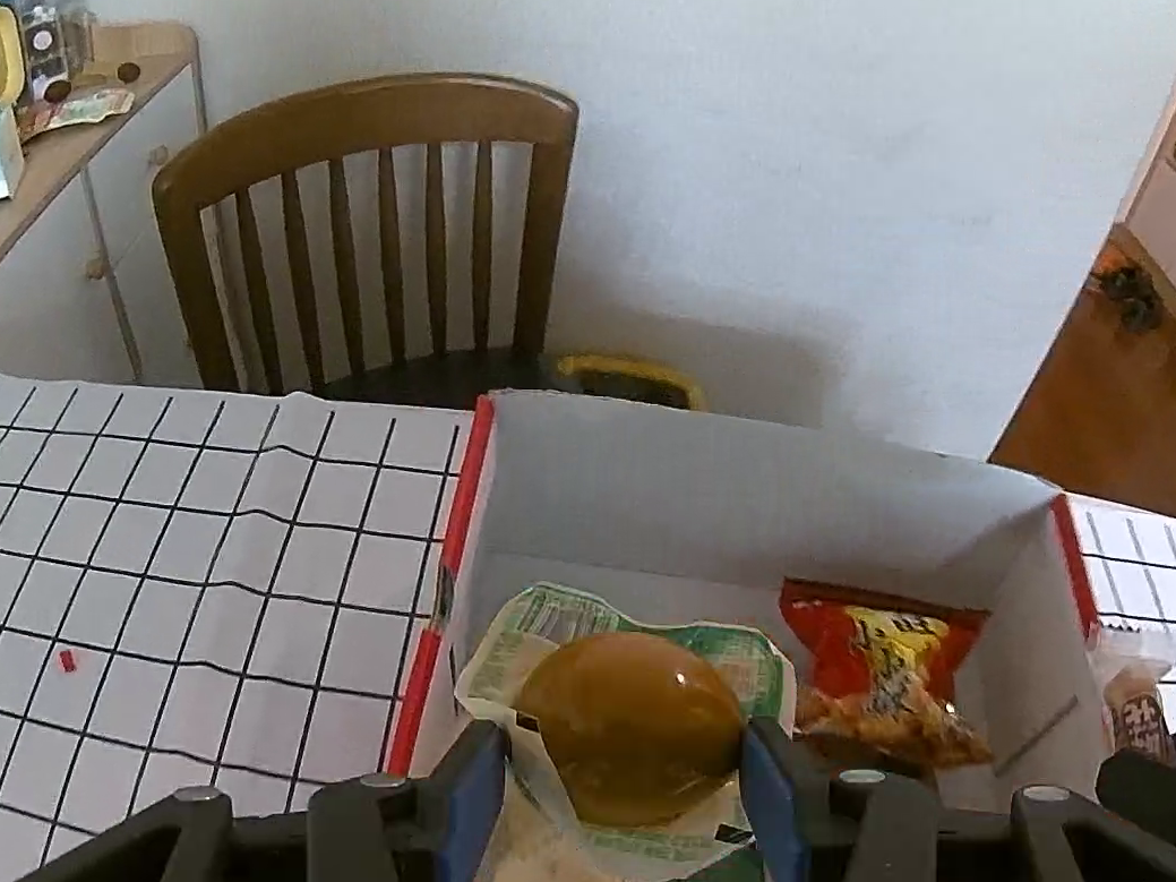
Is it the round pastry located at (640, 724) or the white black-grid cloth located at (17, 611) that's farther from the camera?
white black-grid cloth
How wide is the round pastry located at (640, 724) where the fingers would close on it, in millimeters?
33
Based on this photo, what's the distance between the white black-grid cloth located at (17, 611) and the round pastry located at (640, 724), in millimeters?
401
